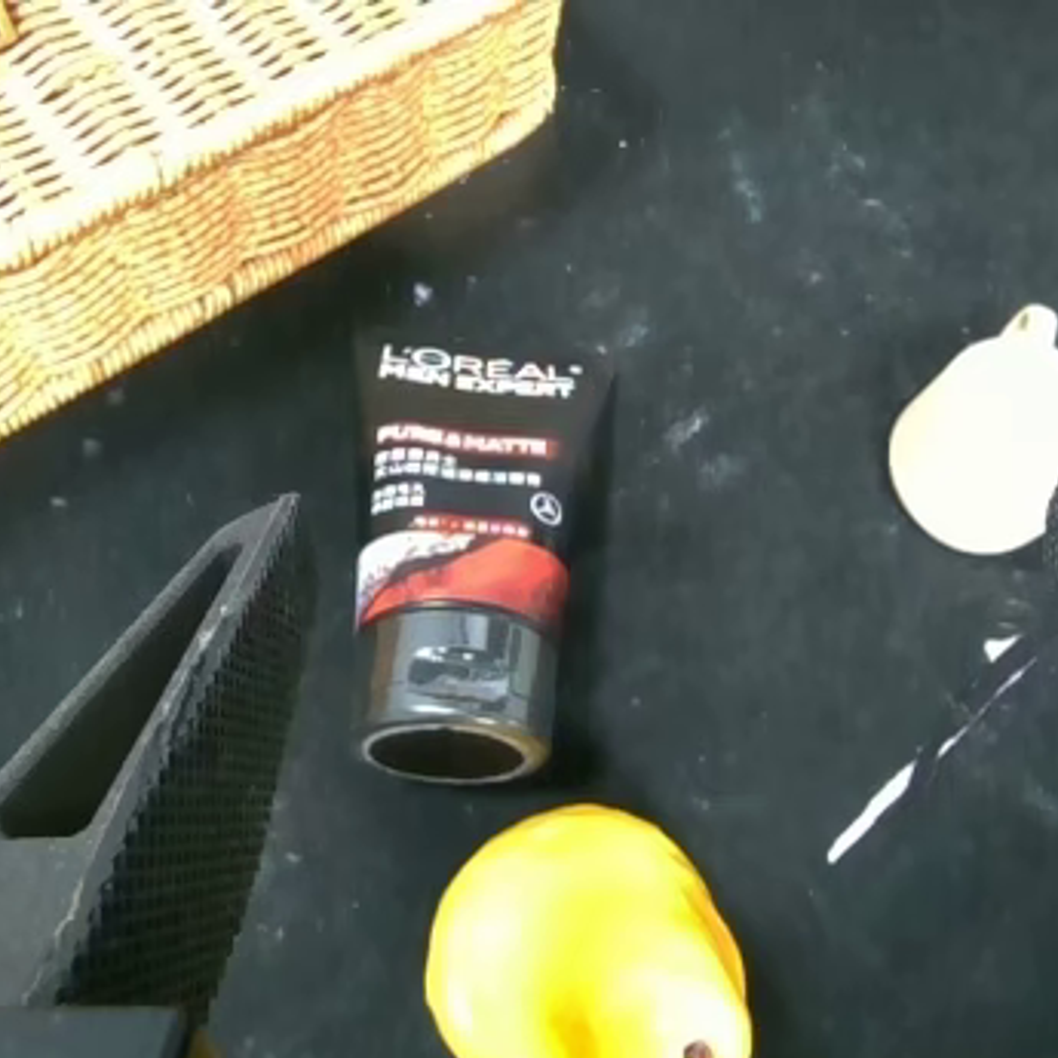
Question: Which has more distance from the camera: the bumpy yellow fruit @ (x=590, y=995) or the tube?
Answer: the tube

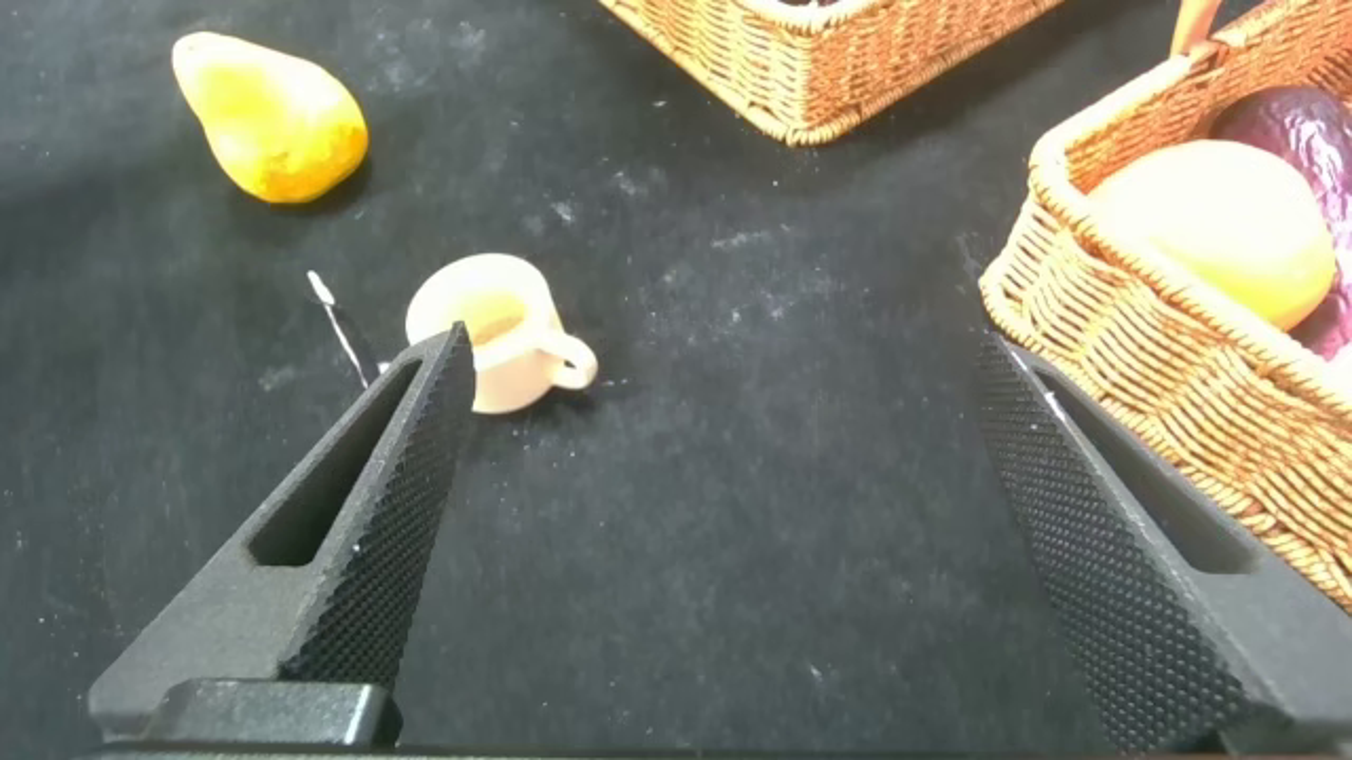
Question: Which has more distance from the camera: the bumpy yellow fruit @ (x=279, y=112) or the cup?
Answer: the bumpy yellow fruit

